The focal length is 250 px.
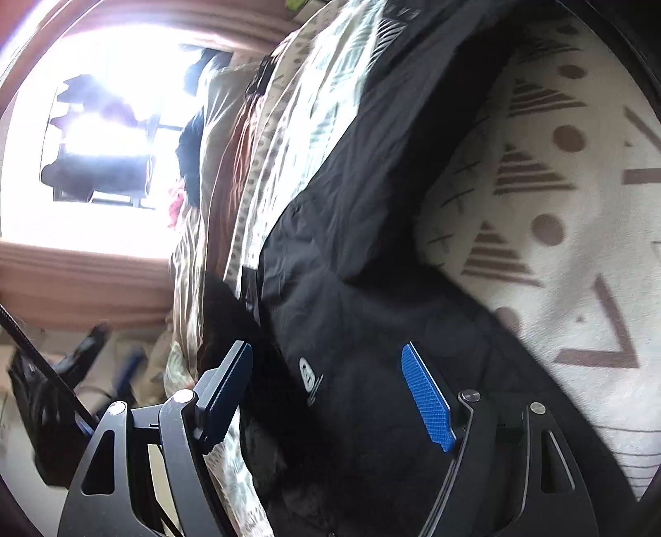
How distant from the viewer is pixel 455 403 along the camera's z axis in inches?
2.63

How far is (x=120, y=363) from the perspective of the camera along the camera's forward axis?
1330 millimetres

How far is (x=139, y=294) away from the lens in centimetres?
127.0

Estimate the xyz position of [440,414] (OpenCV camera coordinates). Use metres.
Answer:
(0.036, 0.039, 0.069)

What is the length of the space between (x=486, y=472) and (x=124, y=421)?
94mm

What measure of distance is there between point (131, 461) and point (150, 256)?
5.092 ft

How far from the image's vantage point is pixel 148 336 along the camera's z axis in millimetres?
1437

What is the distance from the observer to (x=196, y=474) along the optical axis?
4.1 cm

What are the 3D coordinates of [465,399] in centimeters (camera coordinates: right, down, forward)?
(4.3, 3.4, 6.6)

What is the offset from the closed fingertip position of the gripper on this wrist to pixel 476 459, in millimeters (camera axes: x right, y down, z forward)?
(34, 3, -86)

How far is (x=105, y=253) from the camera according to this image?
1.13 m

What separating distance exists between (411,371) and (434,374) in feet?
0.06

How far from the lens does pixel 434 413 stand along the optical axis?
0.241 ft

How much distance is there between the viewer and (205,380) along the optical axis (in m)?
0.09

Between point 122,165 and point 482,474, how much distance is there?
203.8 cm

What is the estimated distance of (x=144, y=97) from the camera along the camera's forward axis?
51.72 inches

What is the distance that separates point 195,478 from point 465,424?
0.07 metres

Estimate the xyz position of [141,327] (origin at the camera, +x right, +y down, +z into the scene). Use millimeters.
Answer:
(-1184, 263, 1388)
